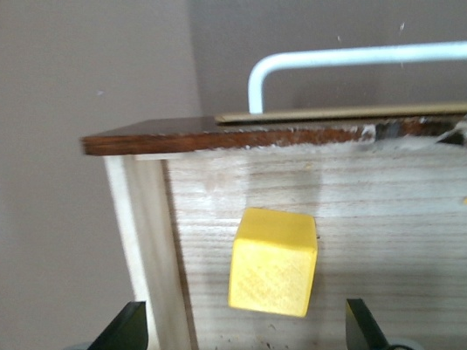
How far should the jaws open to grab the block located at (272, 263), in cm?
5.2
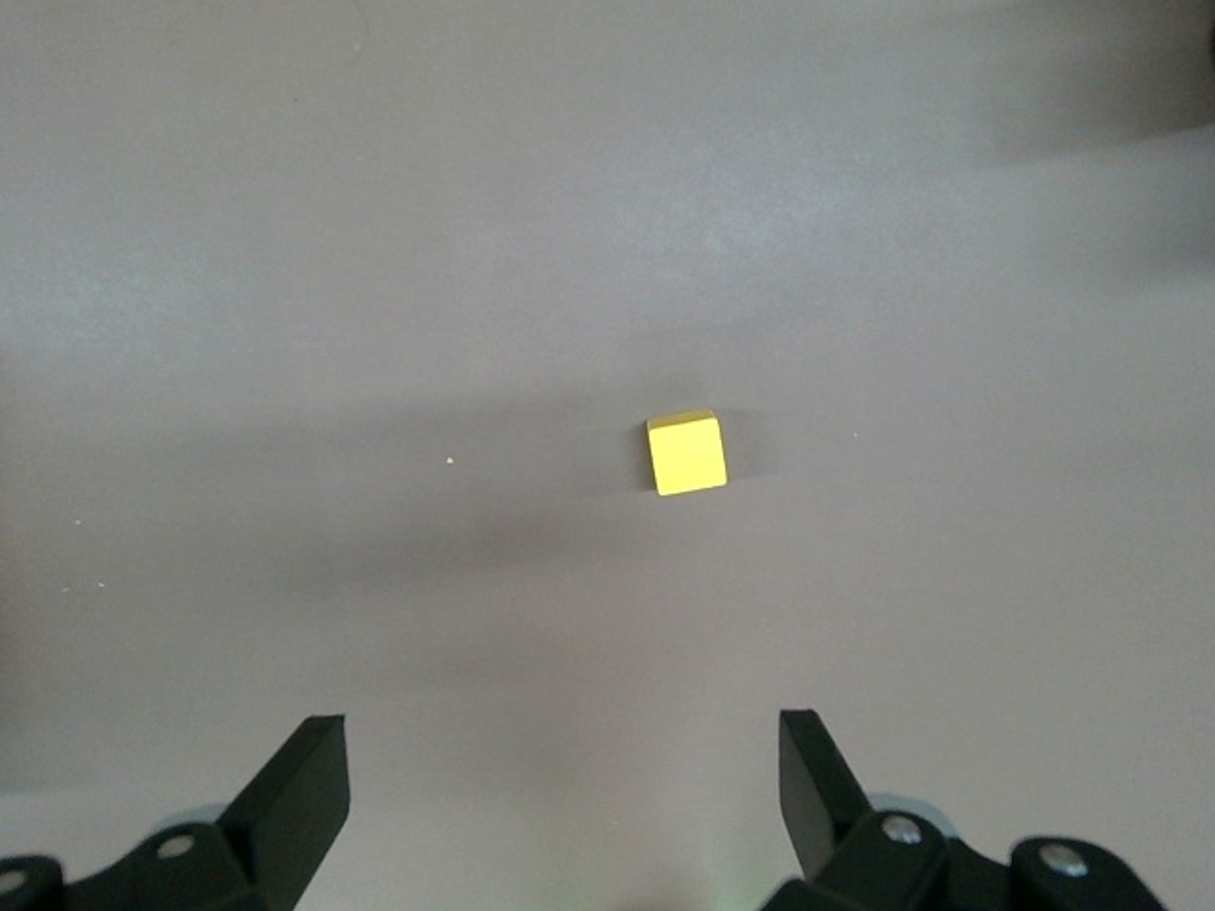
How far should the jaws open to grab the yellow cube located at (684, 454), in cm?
5.4
